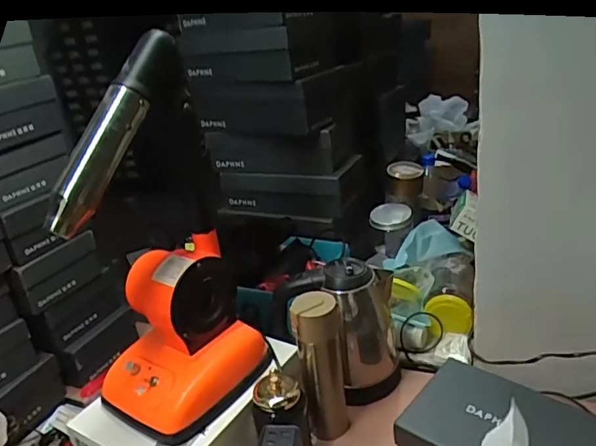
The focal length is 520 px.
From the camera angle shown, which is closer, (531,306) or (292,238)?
(531,306)

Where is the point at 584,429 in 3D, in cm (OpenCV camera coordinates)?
(35.0, 25.2, 63.5)

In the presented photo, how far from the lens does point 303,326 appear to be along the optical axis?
2.389ft

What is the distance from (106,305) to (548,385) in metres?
0.82

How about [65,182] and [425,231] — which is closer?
[65,182]

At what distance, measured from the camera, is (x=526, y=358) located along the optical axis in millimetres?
782

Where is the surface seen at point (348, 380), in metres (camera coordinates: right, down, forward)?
(0.084, 0.261, 0.861)

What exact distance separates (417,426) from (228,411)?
10.21 inches

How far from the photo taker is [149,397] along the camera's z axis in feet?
2.33

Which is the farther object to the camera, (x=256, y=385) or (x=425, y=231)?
(x=425, y=231)

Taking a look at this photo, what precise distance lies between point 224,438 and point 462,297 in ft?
1.63

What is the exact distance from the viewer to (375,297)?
0.86m

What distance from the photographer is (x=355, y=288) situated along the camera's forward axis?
2.667ft

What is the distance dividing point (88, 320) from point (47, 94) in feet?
1.40

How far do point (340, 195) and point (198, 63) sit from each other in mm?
395

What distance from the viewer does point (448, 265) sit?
1078mm

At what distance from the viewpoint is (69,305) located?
3.181 ft

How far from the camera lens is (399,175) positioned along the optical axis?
1.21 m

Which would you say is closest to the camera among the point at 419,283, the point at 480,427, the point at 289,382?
the point at 480,427

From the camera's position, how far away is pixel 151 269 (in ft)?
2.43

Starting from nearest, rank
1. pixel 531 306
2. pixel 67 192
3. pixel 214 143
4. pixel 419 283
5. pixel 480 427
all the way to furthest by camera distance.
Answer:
pixel 67 192 < pixel 480 427 < pixel 531 306 < pixel 419 283 < pixel 214 143

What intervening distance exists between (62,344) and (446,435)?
69.4 centimetres

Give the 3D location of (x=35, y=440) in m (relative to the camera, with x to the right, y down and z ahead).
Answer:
(-0.425, 0.351, 0.839)
